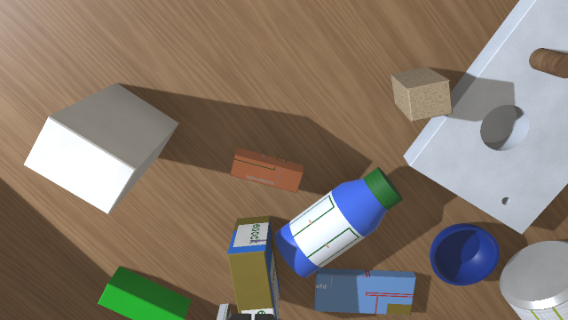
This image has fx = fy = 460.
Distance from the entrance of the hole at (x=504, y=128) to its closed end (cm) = 1.9
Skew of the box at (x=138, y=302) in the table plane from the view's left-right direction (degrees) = 29
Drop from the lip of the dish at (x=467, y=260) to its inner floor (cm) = 1.7
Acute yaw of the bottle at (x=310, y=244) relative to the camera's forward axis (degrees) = 45
